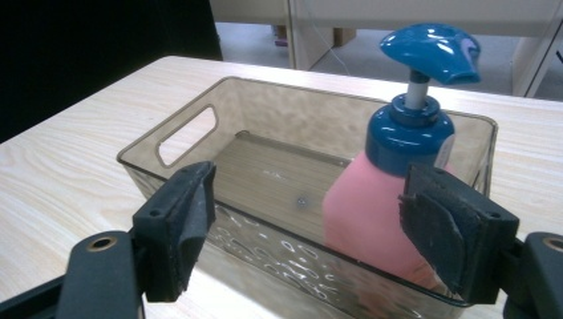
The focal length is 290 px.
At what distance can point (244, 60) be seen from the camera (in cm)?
227.1

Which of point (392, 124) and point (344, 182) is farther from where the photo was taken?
point (344, 182)

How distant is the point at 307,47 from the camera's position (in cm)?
182.9

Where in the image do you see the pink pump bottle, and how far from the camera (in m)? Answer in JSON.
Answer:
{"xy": [369, 219], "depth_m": 0.143}

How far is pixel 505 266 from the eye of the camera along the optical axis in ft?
0.212

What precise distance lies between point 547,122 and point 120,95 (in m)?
0.620

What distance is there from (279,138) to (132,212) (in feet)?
0.587

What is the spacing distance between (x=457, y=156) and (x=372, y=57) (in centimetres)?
196.7

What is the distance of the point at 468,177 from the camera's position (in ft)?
0.780

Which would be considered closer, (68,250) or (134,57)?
(68,250)

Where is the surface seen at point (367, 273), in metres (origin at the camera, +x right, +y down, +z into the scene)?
(0.043, 0.057, 0.143)

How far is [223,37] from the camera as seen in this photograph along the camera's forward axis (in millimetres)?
2744

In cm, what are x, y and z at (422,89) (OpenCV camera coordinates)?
(5.7, -2.8, 11.5)

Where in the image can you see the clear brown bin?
(179, 126)

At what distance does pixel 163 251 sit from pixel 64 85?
1.198 meters

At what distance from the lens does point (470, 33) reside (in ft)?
4.307

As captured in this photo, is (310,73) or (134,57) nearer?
(310,73)

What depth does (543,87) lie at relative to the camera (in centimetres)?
150.1

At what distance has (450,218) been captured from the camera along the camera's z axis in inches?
2.93
